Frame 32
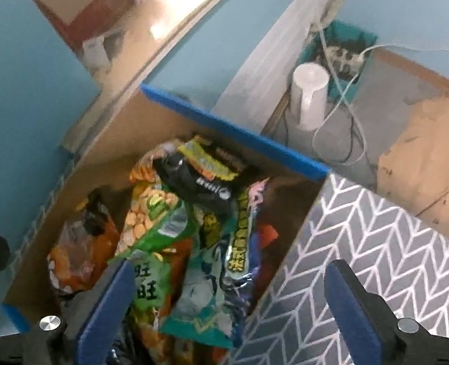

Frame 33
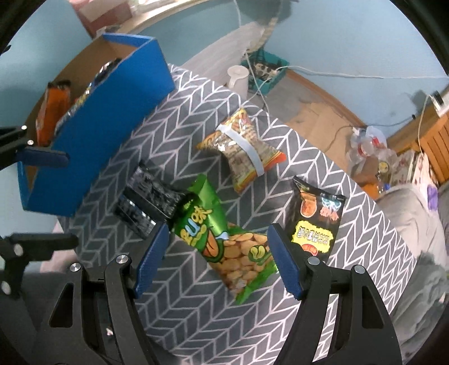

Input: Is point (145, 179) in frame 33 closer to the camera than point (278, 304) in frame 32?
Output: yep
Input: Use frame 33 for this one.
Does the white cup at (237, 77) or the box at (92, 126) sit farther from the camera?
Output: the white cup
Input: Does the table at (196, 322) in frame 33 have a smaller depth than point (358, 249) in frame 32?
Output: yep
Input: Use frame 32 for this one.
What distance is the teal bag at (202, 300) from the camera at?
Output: 23.6 cm
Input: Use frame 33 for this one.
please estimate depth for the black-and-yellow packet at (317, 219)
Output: 17.0 cm
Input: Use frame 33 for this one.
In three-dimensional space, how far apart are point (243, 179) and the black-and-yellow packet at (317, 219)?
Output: 9.8 cm
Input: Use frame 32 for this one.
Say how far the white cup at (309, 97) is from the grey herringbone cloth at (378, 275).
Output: 73.6 cm
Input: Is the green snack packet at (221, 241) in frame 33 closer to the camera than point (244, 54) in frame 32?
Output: yep
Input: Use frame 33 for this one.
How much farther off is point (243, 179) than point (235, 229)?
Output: 3.2 cm
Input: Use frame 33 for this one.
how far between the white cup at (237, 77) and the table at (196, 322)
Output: 99.3 cm
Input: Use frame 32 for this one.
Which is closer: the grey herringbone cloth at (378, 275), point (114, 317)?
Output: point (114, 317)
